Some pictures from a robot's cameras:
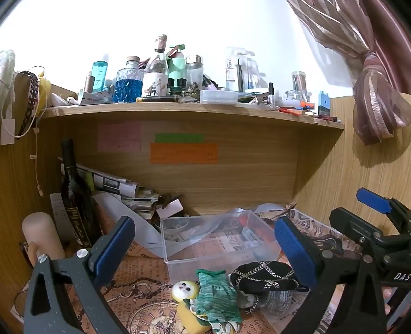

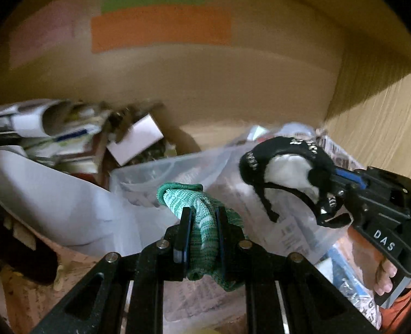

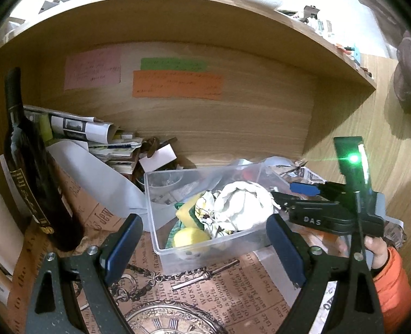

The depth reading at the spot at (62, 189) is 185 mm.
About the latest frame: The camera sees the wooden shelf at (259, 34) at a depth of 184 mm.
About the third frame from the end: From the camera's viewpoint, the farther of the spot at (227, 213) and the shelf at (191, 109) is the spot at (227, 213).
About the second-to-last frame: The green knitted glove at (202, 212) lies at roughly 109 mm from the camera.
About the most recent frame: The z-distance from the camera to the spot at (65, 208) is 181 mm.
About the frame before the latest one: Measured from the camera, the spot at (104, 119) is 165 mm away.
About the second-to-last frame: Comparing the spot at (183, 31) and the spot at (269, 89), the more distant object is the spot at (269, 89).
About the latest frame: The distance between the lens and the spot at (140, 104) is 328 mm.
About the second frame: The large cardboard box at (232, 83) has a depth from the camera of 255 mm.
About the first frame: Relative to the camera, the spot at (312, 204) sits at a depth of 473 mm.
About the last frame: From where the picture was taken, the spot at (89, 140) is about 220 mm away.
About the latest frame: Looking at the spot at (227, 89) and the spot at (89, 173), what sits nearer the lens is the spot at (89, 173).
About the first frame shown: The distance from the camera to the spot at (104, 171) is 455 mm.
